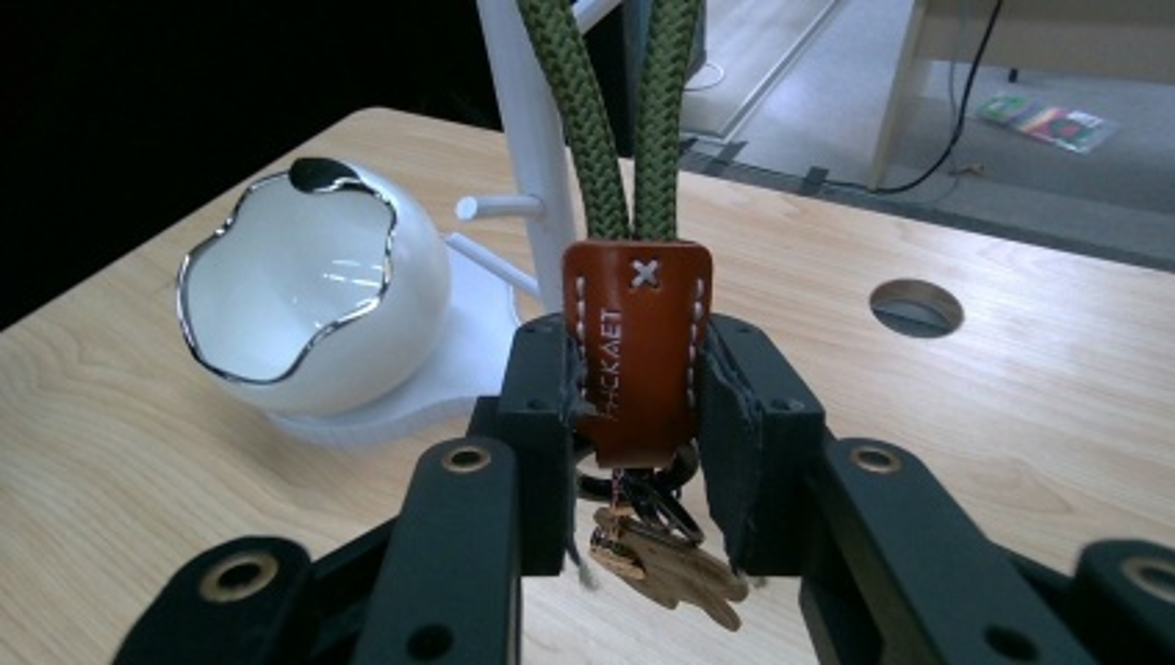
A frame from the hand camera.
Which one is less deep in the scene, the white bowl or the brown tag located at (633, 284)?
The brown tag
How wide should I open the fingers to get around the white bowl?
123 mm
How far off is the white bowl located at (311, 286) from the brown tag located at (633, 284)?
312 mm
